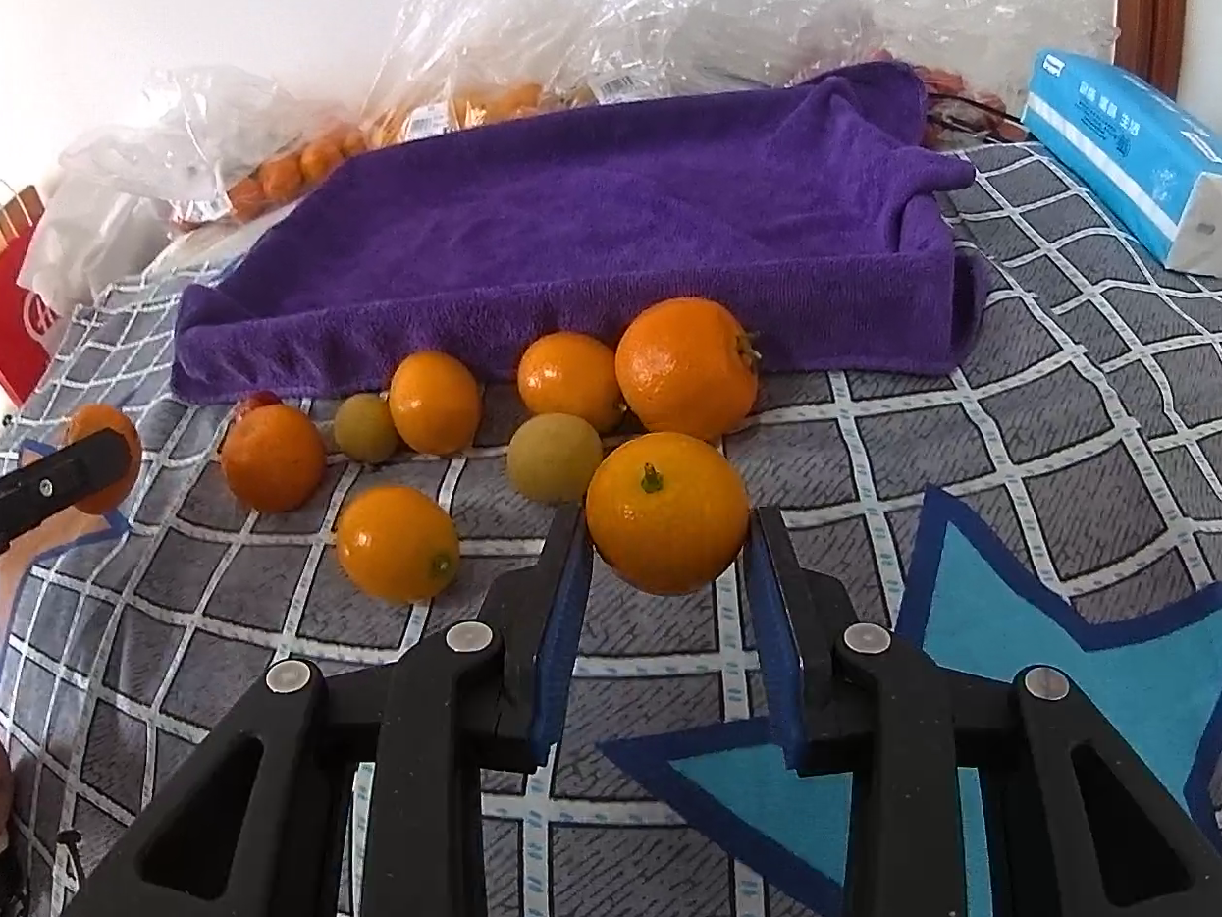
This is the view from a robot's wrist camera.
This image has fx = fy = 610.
### Of the small orange at pixel (664, 501) and the blue star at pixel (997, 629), how many sit further left in the photo than the blue star: none or one?
one

### To crop the small orange at pixel (664, 501) out of this picture while leaving the blue star in, which edge, right or left, should the crop come from?
left

### A crop window starts centred on the image; to move it farther from the blue tissue pack, should it slide left or right?
left

### Suppose the image is cut in two down the middle and only the right piece is saved. Is the blue tissue pack in the saved piece?
yes

